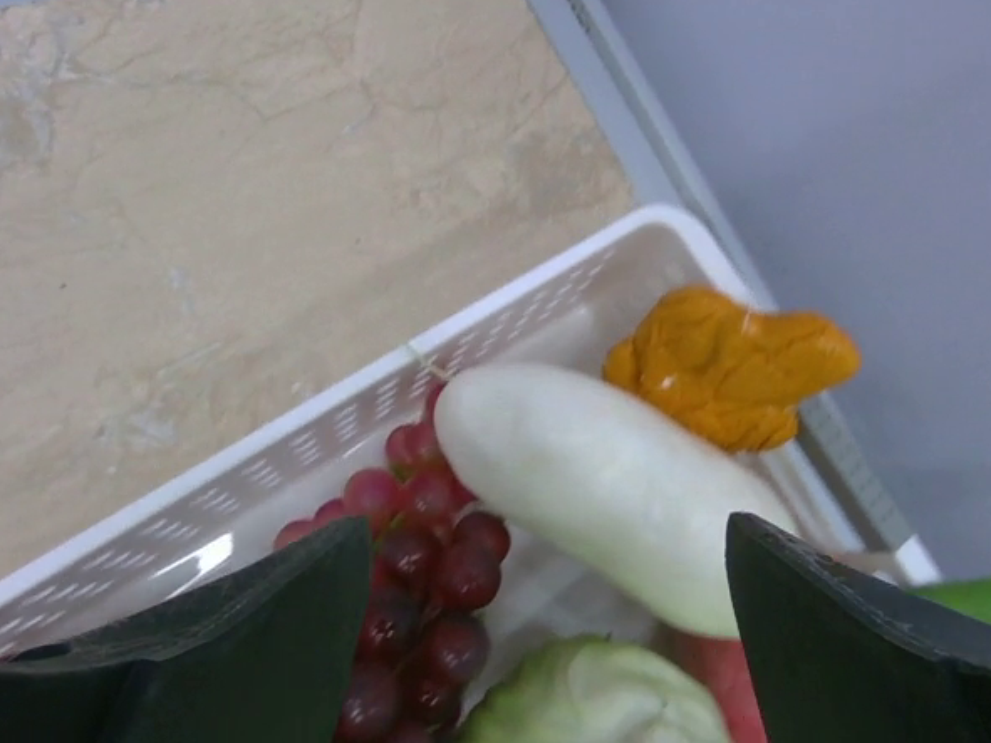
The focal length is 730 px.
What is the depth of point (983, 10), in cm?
23.8
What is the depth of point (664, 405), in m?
0.248
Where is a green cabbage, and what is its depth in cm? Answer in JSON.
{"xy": [589, 691], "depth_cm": 20.7}
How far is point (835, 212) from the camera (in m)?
0.329
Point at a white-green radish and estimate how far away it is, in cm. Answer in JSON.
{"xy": [575, 458], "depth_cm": 20.9}
